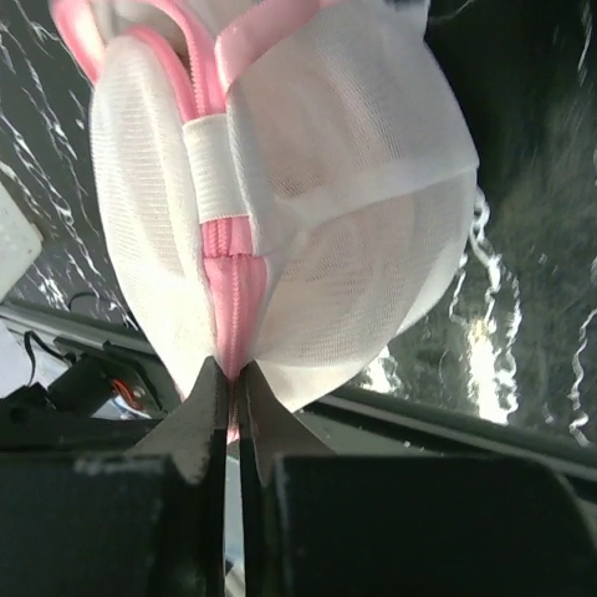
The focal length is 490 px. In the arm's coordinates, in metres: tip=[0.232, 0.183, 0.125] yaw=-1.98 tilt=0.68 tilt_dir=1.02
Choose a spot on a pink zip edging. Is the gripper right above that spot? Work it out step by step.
Pink zip edging: at (225, 268)
Spot straight below the gripper: (402, 200)
Offset right in the image: about 0.001 m
Offset up in the image: about 0.041 m (as if seen from straight overhead; perspective puts the point's pixel below the landing spot)
Image right, in the arm's axes = (cos(yaw), sin(yaw)) = (cos(-1.98), sin(-1.98)) = (-0.398, -0.917)
Image up, in the arm's axes = (-sin(yaw), cos(yaw)) = (0.917, -0.398)
Move = offset right * image right + offset up * image up = 0.001 * (-0.398, -0.917) + 0.041 * (0.917, -0.398) = (0.037, -0.017) m
New position = tip + move = (0.232, 0.183) + (0.037, -0.017) = (0.269, 0.166) m
Length of the move = sqrt(0.037^2 + (-0.017)^2) = 0.041 m
Lined up (within 0.02 m)? 0.041 >= 0.02, so no
